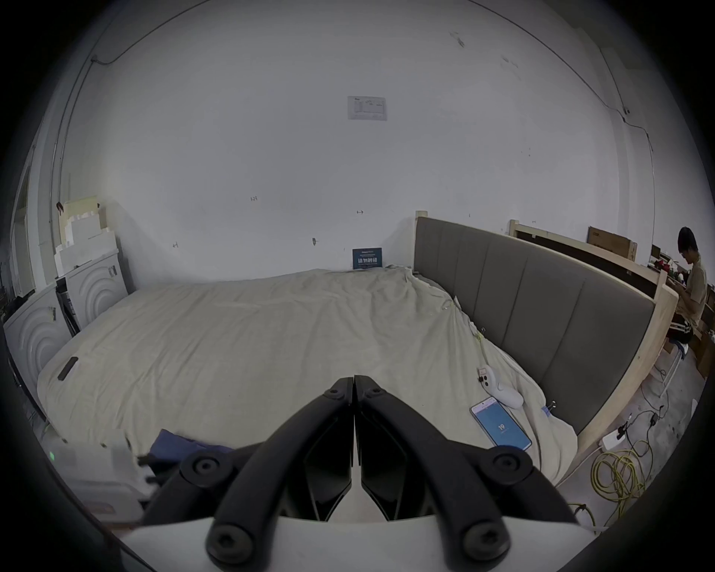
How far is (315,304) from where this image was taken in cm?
81.1

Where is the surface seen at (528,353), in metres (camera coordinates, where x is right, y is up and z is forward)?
(0.404, -0.159, 0.380)

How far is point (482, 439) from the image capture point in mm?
286

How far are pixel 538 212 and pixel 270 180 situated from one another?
2043 millimetres

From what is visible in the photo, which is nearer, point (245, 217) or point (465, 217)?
point (245, 217)

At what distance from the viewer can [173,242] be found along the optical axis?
1057 millimetres

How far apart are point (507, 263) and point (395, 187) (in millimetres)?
868

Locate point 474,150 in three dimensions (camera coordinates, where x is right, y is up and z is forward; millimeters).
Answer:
(773, 907, 1078)

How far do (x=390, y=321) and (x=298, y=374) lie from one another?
0.331m

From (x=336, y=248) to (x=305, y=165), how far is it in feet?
1.693

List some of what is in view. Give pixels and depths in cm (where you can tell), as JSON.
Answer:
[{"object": "shirt", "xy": [175, 442]}, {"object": "phone", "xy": [501, 427], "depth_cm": 29.6}, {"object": "person", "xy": [692, 287]}]

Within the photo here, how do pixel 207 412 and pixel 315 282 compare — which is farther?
pixel 315 282

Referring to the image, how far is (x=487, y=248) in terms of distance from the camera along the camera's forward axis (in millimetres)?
547

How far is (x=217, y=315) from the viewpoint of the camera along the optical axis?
28.74 inches

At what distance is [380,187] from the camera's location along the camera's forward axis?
1.131 m

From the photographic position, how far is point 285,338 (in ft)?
2.008

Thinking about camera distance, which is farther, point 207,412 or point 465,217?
point 465,217

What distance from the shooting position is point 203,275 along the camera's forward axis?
3.834ft
